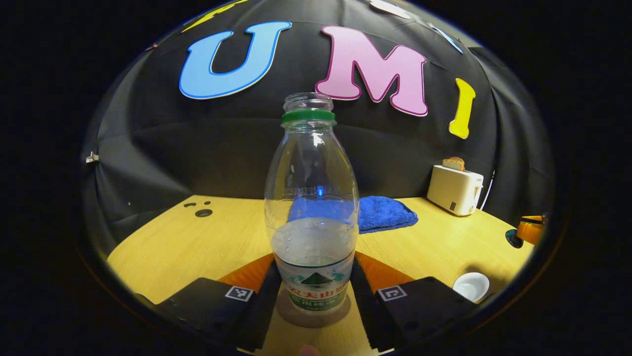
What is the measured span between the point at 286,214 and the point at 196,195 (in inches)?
21.59

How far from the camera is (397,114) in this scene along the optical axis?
37.1 cm

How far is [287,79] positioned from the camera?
31.2cm

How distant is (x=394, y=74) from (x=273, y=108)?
1.194 feet

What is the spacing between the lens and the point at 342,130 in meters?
0.387

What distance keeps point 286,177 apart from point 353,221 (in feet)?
0.158

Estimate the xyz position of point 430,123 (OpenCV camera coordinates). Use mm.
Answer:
(346, -193, 349)

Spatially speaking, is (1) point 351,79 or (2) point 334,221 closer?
(2) point 334,221

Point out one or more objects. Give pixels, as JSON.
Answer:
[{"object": "coaster", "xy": [312, 320]}]

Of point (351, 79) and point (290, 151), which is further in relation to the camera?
point (351, 79)

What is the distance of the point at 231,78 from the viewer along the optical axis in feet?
0.942

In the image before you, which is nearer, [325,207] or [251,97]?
[325,207]

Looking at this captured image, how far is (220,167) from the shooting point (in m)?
0.405

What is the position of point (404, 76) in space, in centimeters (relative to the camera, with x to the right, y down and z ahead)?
(26.9, -35.4, 31.7)

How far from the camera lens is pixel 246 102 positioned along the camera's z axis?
0.327 m

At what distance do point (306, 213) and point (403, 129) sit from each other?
1.455 ft

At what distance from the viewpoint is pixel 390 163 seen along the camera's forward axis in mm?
434

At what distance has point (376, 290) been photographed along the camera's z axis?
63 millimetres
